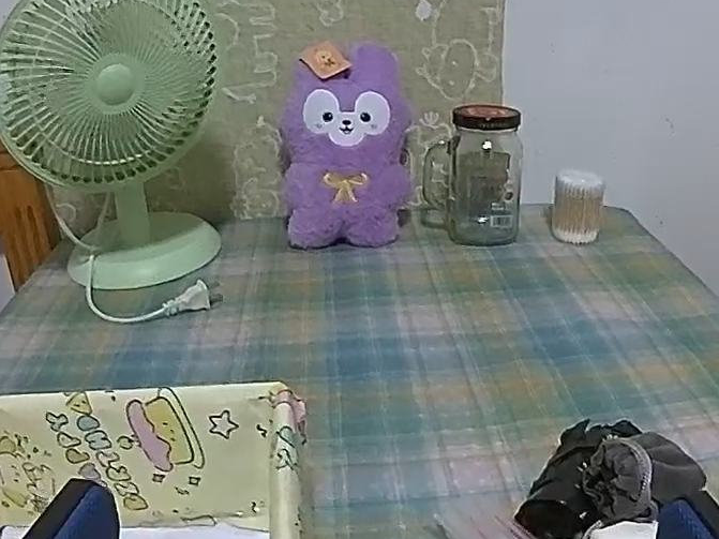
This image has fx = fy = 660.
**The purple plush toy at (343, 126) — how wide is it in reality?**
It measures about 12.4 centimetres.

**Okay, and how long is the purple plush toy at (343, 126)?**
Best guess, 18.4 centimetres.

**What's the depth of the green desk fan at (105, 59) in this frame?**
Somewhere near 49.3 centimetres.

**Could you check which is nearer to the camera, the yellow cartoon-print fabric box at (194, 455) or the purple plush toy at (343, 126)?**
the yellow cartoon-print fabric box

